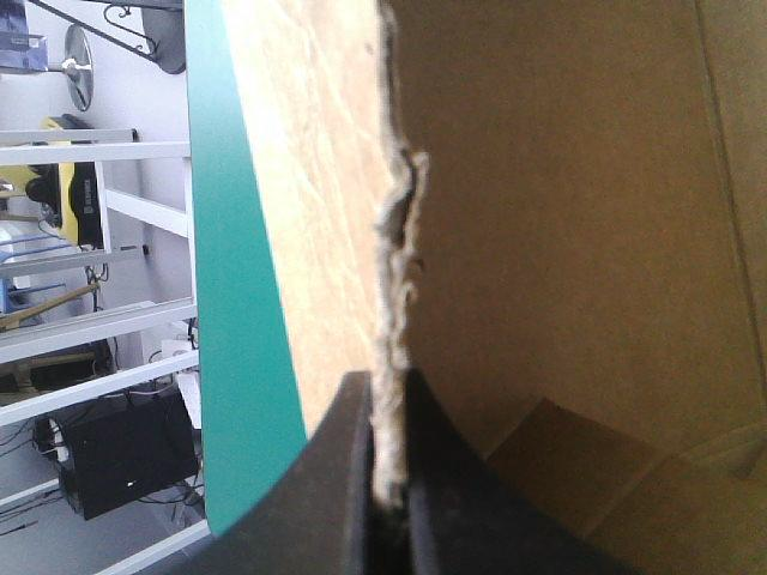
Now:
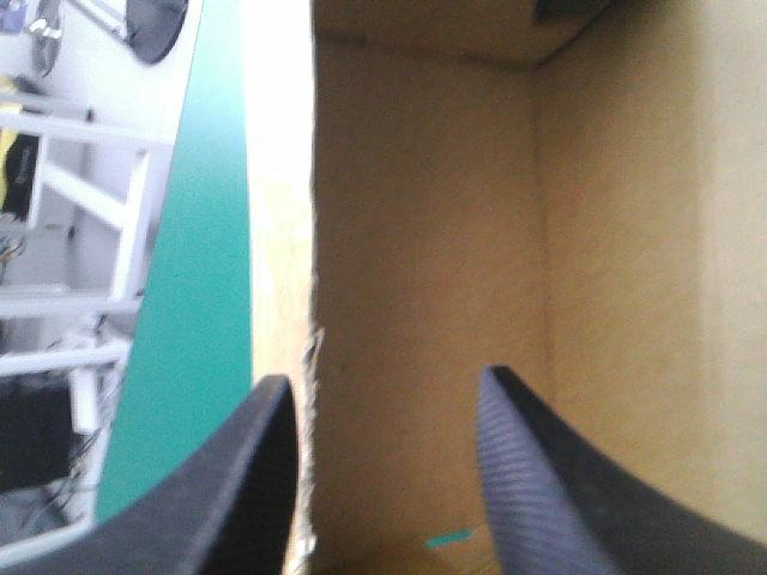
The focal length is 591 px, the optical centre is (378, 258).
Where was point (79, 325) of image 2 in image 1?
[173, 332]
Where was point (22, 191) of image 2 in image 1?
[92, 220]
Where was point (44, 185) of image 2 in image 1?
[110, 209]
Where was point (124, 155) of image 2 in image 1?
[173, 164]
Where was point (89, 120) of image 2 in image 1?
[136, 140]
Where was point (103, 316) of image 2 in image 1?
[192, 320]
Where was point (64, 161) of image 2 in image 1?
[121, 183]
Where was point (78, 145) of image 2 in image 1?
[130, 164]
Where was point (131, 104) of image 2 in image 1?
[170, 111]
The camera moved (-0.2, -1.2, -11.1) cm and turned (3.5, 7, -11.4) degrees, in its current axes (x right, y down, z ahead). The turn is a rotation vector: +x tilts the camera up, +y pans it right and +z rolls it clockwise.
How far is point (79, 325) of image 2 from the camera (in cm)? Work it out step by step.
In image 1: (173, 332)
Lens distortion: small
Without the rotation = (173, 332) rotated by (-3.5, -7, 11.4) degrees = (71, 322)
Shift in x = 71 − 79 = -8 px, too small to triangulate
Depth ≈ 286.4 cm
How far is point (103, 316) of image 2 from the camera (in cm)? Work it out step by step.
In image 1: (192, 320)
Lens distortion: small
Without the rotation = (192, 320) rotated by (-3.5, -7, 11.4) degrees = (95, 313)
Shift in x = 95 − 103 = -8 px, too small to triangulate
Depth ≈ 280.2 cm
